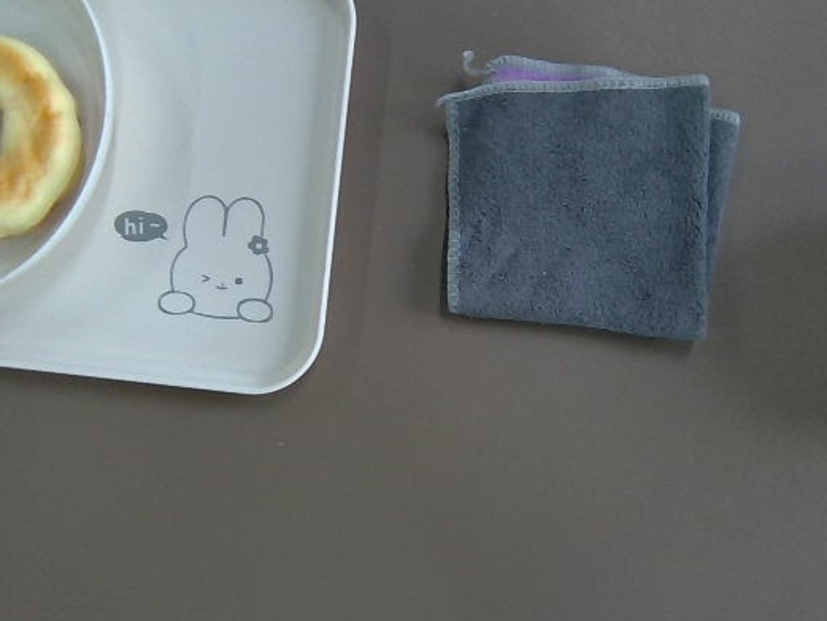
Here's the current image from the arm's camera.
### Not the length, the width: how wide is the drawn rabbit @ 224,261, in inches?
It measures about 2.0 inches.

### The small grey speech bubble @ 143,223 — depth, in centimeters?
It's roughly 37.8 centimeters from the lens.

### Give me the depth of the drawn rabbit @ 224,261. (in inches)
The depth is 14.7 inches.

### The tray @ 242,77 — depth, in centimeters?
The camera is 37.7 centimeters from the tray @ 242,77.

